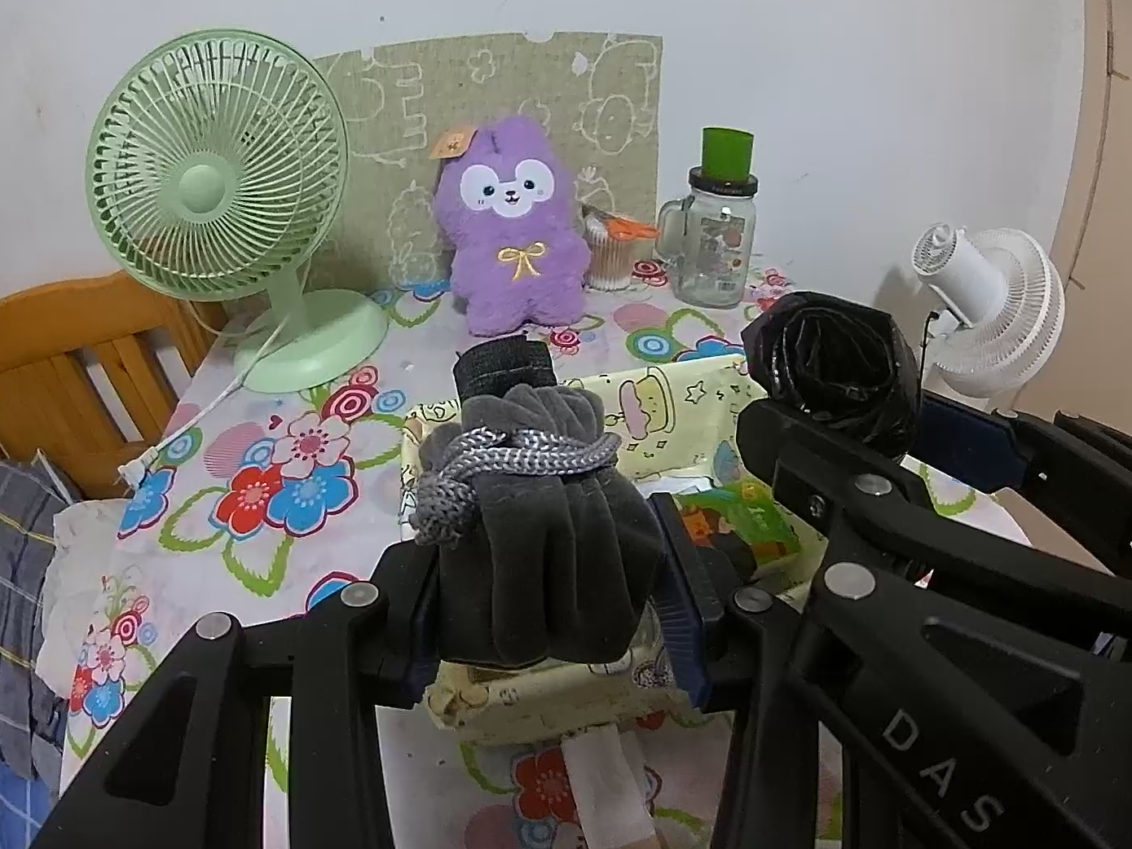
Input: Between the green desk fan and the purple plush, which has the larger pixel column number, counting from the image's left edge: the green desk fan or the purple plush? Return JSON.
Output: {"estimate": "the purple plush"}
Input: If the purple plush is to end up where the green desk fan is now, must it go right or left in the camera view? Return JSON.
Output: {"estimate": "left"}
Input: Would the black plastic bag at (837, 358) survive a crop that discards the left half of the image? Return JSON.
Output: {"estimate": "yes"}
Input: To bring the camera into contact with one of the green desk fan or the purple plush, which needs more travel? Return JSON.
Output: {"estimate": "the purple plush"}
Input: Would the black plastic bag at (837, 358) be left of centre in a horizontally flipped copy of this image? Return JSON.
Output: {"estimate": "yes"}
